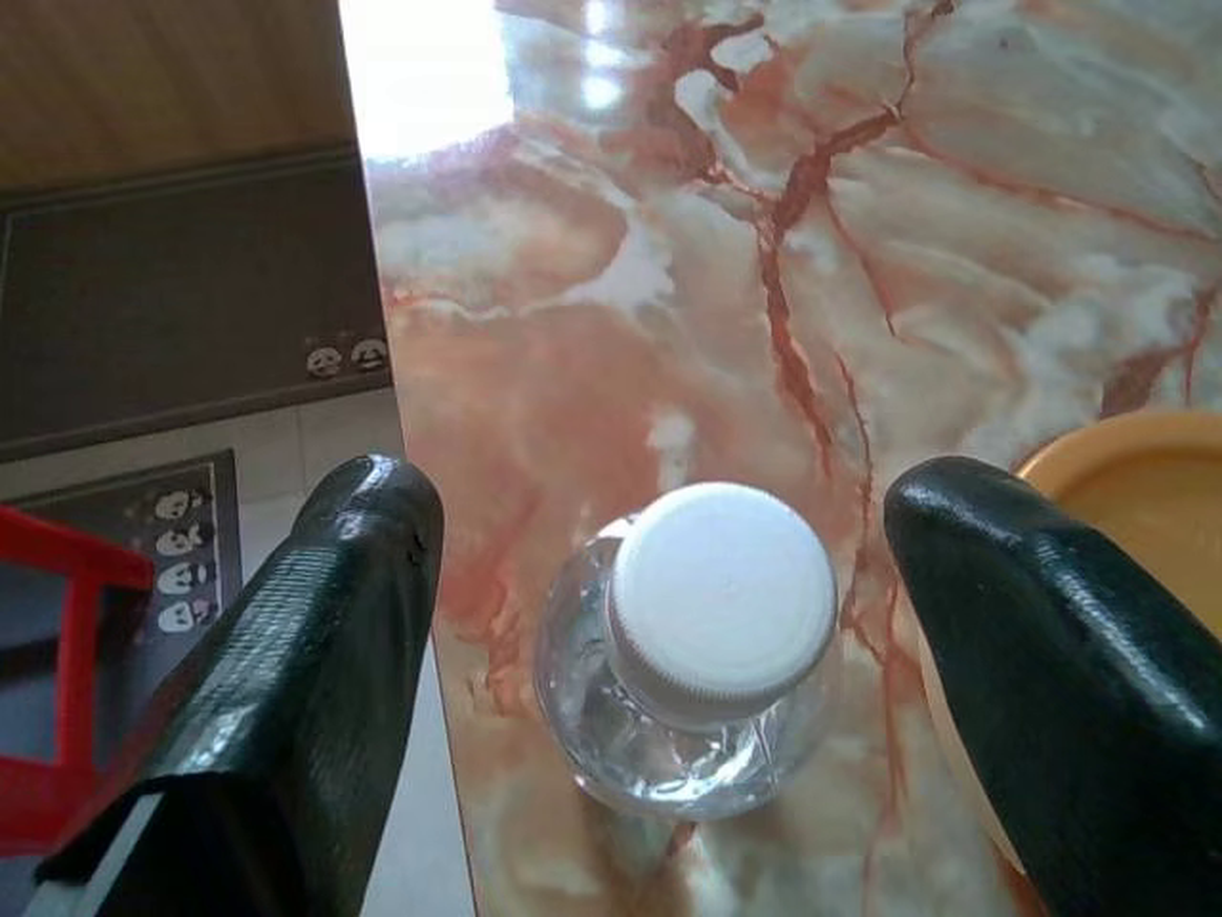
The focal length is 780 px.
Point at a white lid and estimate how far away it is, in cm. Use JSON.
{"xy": [722, 581], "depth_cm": 9.4}
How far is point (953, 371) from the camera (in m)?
0.275
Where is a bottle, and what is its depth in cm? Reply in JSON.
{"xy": [690, 650], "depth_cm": 9.0}
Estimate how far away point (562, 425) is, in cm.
26.3
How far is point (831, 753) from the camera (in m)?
0.215
